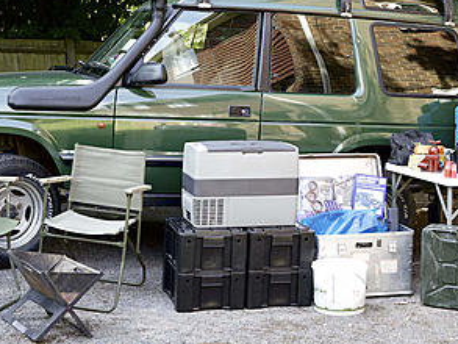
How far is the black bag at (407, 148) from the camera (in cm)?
661.3
